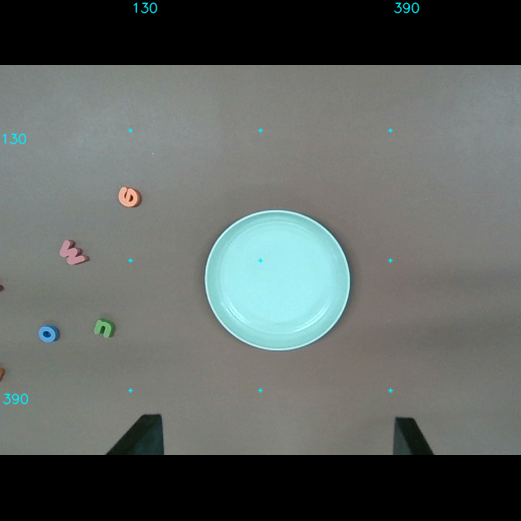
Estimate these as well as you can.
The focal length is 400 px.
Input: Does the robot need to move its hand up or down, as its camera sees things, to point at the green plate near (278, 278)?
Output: up
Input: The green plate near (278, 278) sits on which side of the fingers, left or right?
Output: left
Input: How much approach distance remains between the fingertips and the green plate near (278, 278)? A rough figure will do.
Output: roughly 40cm
